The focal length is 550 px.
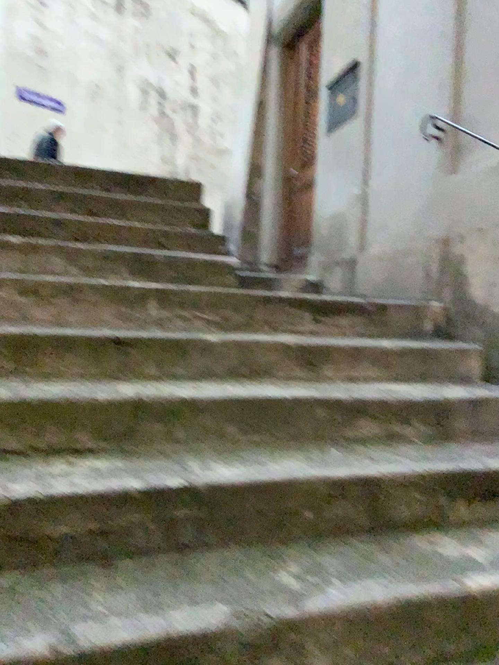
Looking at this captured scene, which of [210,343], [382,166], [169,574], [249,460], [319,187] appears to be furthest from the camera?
[319,187]

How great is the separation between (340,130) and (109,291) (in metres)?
2.21

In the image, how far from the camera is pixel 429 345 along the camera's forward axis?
224cm

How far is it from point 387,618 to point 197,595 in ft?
1.31

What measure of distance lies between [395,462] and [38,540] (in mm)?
1002

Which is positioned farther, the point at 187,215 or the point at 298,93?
the point at 298,93

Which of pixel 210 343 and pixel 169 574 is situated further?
pixel 210 343

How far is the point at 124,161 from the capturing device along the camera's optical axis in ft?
11.7

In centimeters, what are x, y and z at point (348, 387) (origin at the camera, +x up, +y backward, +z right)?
(-21, -192, 35)

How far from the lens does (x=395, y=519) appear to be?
1.46 metres

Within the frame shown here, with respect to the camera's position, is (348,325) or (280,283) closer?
(348,325)

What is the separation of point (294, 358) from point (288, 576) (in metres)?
0.94

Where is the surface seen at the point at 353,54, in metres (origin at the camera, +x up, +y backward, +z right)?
(1.82, -3.71, 0.71)

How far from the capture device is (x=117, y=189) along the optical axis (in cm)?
302

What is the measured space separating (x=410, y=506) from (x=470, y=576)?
212mm

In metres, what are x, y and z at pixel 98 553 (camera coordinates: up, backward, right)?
(-0.51, -1.23, -0.33)

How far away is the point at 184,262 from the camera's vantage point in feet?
8.09

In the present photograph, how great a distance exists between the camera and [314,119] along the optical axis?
3.90 metres

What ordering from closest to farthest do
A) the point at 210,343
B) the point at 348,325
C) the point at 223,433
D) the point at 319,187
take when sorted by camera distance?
the point at 223,433
the point at 210,343
the point at 348,325
the point at 319,187

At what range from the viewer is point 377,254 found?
10.5 feet

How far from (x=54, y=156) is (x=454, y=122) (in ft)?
7.27

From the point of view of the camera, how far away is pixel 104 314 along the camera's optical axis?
1927mm

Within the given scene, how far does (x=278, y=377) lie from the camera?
6.16ft
